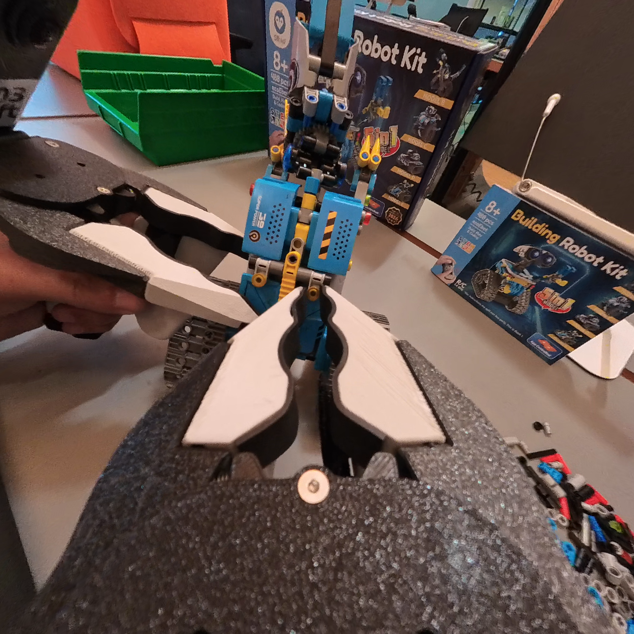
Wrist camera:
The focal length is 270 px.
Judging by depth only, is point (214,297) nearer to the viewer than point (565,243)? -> yes
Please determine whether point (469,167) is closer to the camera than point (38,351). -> no
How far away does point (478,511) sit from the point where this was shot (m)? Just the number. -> 0.051
